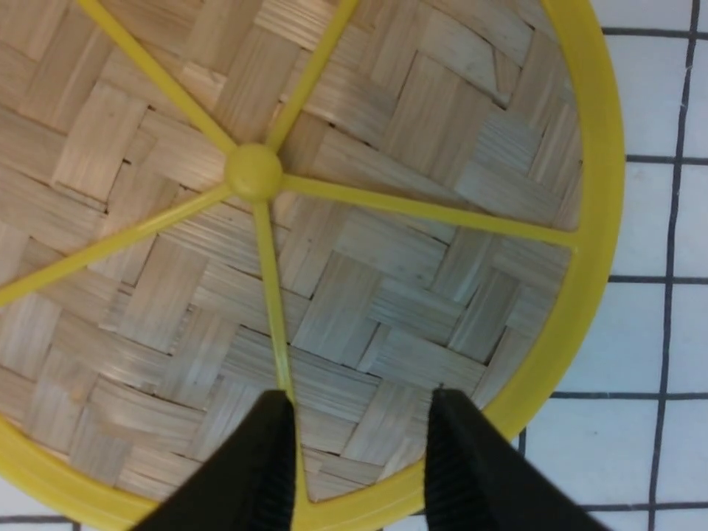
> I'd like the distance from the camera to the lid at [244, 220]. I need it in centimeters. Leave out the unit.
17.3
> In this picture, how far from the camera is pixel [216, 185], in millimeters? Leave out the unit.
171
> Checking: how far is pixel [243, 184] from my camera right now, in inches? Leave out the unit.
6.4
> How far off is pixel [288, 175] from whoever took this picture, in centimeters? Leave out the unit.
17.1
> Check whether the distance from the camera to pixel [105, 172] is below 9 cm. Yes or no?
No.
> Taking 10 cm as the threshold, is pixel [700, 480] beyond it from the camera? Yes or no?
Yes.
